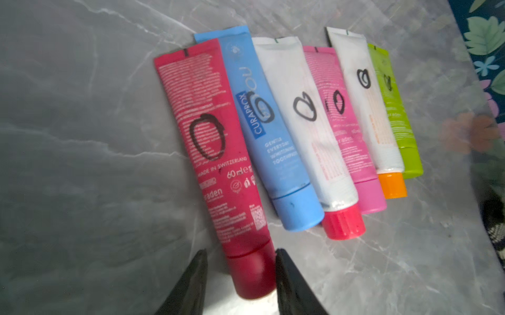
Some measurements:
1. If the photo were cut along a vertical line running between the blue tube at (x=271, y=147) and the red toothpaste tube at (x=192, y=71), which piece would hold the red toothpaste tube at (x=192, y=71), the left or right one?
left
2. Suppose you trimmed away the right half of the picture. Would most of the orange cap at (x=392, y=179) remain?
no
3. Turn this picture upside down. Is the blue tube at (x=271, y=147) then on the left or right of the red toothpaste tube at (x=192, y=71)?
left
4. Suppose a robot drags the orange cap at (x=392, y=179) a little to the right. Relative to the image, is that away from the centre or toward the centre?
away from the centre
